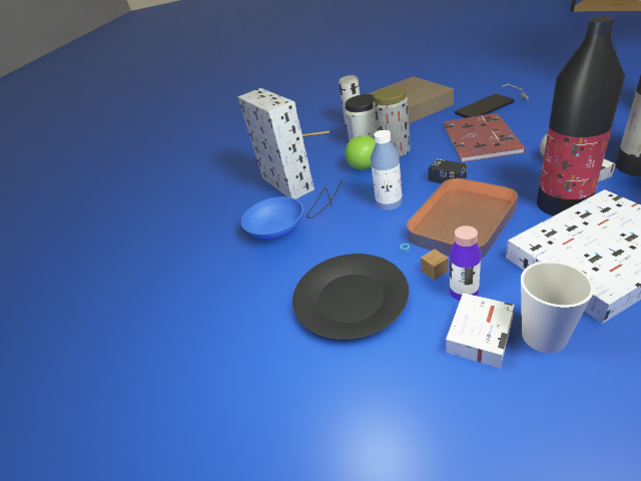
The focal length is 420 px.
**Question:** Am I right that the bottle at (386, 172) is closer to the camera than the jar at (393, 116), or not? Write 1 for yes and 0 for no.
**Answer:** 1

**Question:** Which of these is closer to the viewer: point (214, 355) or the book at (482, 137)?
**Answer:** point (214, 355)

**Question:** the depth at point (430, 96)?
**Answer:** 1.15 m

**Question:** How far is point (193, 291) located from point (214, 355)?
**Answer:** 0.17 m

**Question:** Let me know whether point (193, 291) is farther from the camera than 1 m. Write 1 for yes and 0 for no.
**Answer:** 0

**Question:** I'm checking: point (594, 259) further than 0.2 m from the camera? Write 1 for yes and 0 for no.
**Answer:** 1

